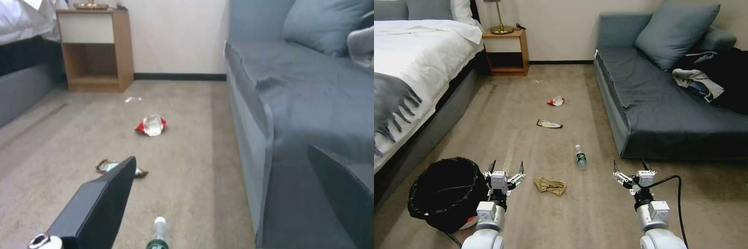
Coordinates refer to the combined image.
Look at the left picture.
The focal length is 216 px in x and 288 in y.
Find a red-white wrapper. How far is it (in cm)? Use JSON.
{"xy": [151, 125], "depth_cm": 109.8}
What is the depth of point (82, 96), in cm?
154.9
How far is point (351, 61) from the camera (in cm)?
90.1
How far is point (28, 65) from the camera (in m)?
1.346
